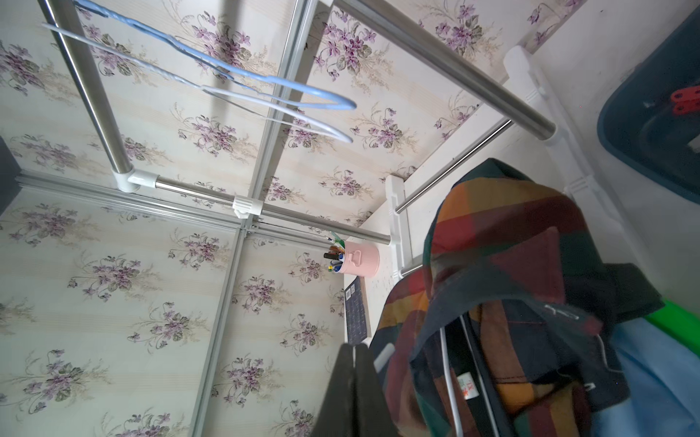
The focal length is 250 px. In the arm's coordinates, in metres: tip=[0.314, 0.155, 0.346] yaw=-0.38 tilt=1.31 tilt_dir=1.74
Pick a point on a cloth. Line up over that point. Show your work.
Cloth: pixel (518, 323)
Spot straight below the gripper: (606, 363)
Error right in the picture ≈ -0.045 m
Error up in the picture ≈ 0.028 m
Picture right, in the arm's axes = (cos(yaw), sin(yaw)) = (cos(-0.38), sin(-0.38)) = (0.929, -0.371)
Picture up, in the arm's axes = (-sin(yaw), cos(yaw)) = (0.371, 0.929)
Move = error right × picture right + error up × picture up = -0.045 × (0.929, -0.371) + 0.028 × (0.371, 0.929) = (-0.031, 0.043) m
Goal = tip + move = (0.314, 0.155) + (-0.031, 0.043) = (0.283, 0.198) m
Distance to move = √((-0.031)² + 0.043²) = 0.053 m
Already lined up (within 0.02 m)? 0.053 ≥ 0.02, so no
